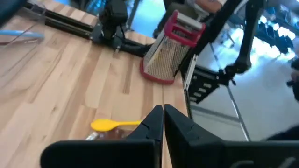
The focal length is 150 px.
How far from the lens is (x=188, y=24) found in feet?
1.55

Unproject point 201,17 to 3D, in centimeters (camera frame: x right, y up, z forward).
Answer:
(66.6, 89.2, 195.9)

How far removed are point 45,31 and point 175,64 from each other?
486 mm

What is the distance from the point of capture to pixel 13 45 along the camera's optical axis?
0.45 metres

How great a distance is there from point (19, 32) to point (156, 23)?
2542 millimetres

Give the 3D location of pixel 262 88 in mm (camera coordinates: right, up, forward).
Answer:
(2147, -48, 2874)

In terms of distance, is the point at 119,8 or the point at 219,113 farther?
the point at 219,113

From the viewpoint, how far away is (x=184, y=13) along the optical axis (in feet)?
6.49

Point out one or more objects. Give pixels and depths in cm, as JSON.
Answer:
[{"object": "red-and-tan basket", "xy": [170, 49], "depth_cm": 52.1}, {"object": "yellow spoon", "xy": [109, 125], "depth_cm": 40.8}]

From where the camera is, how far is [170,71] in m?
0.59

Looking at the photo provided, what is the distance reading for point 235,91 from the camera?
2424 mm

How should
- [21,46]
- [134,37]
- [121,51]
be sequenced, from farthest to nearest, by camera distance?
1. [134,37]
2. [121,51]
3. [21,46]

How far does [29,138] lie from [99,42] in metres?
0.40

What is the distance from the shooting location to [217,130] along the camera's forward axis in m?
1.74

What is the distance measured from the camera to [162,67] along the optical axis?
0.57m

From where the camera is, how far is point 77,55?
1.738 ft

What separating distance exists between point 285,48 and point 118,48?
4.56m
